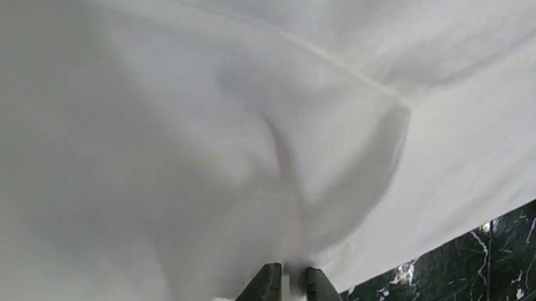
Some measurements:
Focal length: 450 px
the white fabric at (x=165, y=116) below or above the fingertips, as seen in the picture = above
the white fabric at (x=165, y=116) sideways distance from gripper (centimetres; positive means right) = -4.3
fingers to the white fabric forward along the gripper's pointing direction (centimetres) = 4.0
